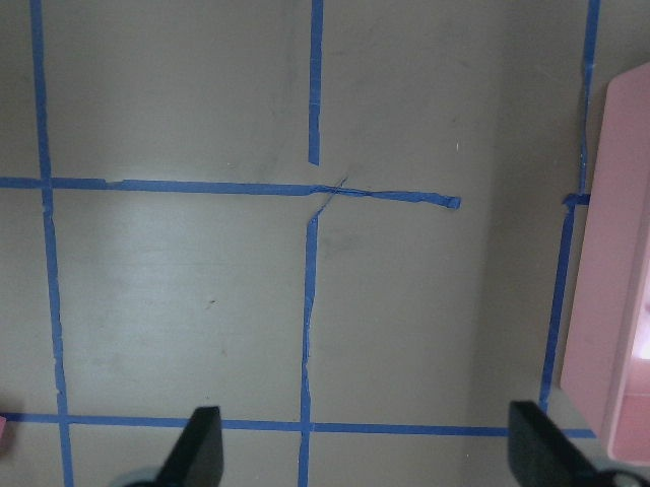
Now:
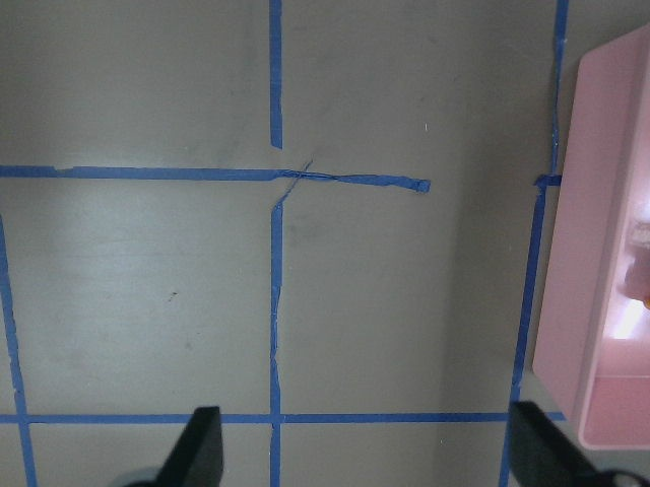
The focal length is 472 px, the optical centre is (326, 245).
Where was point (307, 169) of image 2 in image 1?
[342, 185]
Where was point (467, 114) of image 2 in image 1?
[498, 134]
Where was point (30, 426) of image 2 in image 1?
[70, 427]
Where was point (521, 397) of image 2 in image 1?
[548, 413]
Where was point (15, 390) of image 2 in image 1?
[58, 391]
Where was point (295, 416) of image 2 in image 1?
[324, 425]
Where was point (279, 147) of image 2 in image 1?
[316, 164]
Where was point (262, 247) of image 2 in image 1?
[297, 258]
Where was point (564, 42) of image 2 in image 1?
[592, 66]
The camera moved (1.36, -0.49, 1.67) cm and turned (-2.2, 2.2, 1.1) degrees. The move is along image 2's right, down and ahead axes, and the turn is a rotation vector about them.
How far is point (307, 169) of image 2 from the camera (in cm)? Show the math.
Same point in image 1: (342, 185)
Lens distortion: small
Corrected for the turn = (342, 185) rotated by (2.2, -2.2, -1.1) degrees = (323, 166)
Shift in x = 323 − 307 = 16 px
Pixels from centre = 323 − 326 = -3 px
Depth = (focal length × move right − pixels from centre × move ahead) ÷ shift = (472 × 1.36 − (-3) × 1.67) ÷ 16 = (641.92 − (-5.01)) ÷ 16 = 646.93 ÷ 16 = 40.4 cm
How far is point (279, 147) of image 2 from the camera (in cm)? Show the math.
Same point in image 1: (316, 164)
Lens distortion: small
Corrected for the turn = (316, 164) rotated by (2.2, -2.2, -1.1) degrees = (296, 145)
Shift in x = 296 − 279 = 17 px
Pixels from centre = 296 − 326 = -30 px
Depth = (focal length × move right − pixels from centre × move ahead) ÷ shift = (472 × 1.36 − (-30) × 1.67) ÷ 17 = (641.92 − (-50.1)) ÷ 17 = 692.02 ÷ 17 = 40.7 cm
